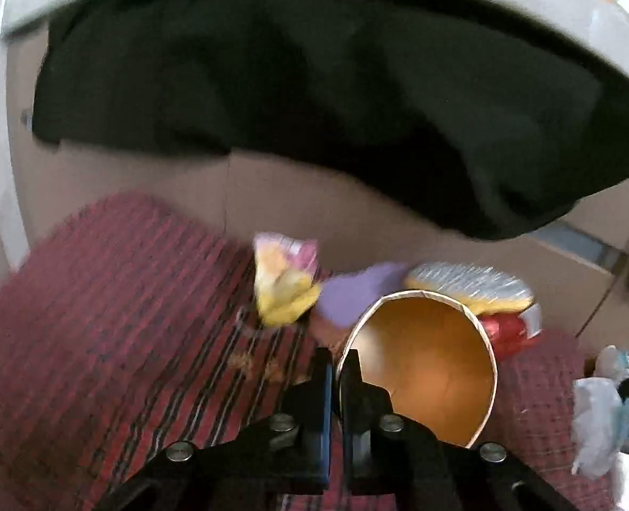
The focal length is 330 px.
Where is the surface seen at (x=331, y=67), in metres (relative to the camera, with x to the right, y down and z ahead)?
(0.011, -0.142, 0.218)

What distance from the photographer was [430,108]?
0.198 meters

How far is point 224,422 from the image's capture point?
17.7 centimetres

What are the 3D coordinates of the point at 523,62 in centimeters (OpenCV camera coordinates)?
(15.3, -14.9, 17.9)

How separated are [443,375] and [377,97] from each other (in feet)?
0.608

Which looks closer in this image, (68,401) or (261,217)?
(68,401)

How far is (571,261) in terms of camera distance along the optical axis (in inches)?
10.41

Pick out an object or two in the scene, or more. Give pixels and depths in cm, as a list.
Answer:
- red paper cup [426, 369]: 12.5 cm

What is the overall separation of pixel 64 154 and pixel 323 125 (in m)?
0.406

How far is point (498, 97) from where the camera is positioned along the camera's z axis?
7.57 inches

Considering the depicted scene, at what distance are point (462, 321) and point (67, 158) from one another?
1.725ft

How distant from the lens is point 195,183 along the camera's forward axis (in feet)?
1.112

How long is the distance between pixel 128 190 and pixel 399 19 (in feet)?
1.072

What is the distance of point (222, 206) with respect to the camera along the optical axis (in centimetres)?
34.3

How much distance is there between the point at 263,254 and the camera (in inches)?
10.58

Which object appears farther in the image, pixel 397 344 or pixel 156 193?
pixel 156 193

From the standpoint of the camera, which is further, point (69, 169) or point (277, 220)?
point (69, 169)

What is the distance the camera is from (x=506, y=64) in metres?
0.183
